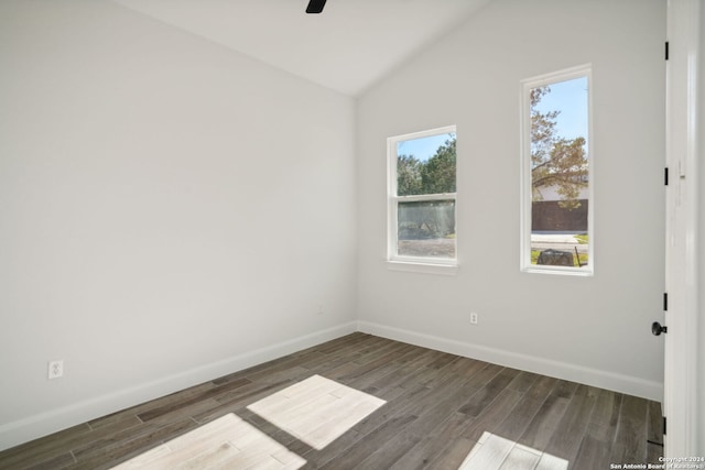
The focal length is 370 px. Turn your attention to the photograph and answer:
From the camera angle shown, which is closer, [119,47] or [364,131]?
[119,47]

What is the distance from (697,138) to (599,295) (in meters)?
2.14

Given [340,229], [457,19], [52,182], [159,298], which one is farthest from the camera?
[340,229]

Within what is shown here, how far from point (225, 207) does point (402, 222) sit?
203cm

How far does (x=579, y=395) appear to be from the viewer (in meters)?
2.83

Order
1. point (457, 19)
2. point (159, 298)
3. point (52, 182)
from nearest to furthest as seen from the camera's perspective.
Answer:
1. point (52, 182)
2. point (159, 298)
3. point (457, 19)

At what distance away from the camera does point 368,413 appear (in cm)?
262

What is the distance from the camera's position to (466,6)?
346cm

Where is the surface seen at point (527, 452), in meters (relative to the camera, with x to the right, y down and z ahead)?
(1.01, 1.26, 2.14)

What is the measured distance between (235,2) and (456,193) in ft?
8.37

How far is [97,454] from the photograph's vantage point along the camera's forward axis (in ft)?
7.06

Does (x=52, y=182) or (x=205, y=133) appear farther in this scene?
(x=205, y=133)

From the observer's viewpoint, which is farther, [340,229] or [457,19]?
[340,229]

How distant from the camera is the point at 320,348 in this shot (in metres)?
4.02

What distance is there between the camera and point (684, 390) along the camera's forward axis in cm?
121

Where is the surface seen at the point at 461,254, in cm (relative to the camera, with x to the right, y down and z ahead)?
(110, 20, 375)

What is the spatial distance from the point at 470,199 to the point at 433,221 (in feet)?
1.78

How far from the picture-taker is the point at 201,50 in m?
3.10

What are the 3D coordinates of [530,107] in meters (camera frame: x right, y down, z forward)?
(1.60, -1.15, 3.34)

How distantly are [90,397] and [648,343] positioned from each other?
13.1 ft

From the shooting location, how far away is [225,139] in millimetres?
3275

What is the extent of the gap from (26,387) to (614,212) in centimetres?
423

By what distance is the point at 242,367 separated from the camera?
3.42 m
